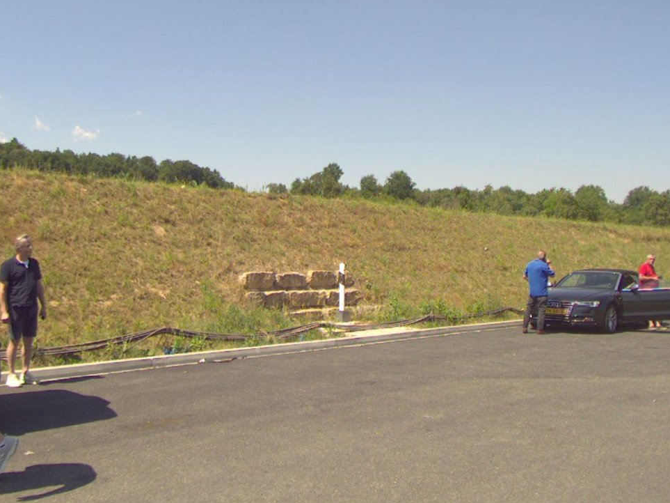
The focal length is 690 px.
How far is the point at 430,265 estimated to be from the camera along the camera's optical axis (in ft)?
67.2

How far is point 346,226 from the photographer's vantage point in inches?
791

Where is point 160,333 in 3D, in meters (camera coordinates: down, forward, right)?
(1.35, 11.64, -3.02)

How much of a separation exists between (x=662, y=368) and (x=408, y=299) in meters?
7.81

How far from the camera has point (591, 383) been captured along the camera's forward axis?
29.2 feet

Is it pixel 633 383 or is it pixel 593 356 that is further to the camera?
pixel 593 356

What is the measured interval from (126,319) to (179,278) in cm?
226

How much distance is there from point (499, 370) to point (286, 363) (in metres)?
3.02

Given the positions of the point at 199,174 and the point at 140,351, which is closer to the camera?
the point at 140,351

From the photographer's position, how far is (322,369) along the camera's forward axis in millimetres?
9551

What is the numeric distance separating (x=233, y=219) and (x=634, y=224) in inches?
991

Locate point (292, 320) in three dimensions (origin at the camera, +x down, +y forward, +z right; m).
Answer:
(1.38, 14.46, -0.91)

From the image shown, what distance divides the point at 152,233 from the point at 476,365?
7.65 m

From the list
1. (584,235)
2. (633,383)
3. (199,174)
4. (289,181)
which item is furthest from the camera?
(584,235)

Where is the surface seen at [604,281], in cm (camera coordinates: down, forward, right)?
(72, 1825, 668)

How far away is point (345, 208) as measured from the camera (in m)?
21.4

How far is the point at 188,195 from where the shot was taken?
1700 centimetres

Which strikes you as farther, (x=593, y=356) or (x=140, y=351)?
(x=593, y=356)

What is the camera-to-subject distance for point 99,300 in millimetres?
11947

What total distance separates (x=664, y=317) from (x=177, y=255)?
12.2 m

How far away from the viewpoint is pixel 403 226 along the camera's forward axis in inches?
871

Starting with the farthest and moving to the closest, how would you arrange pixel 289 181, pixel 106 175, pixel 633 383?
pixel 289 181 → pixel 106 175 → pixel 633 383

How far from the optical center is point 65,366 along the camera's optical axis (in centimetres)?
905
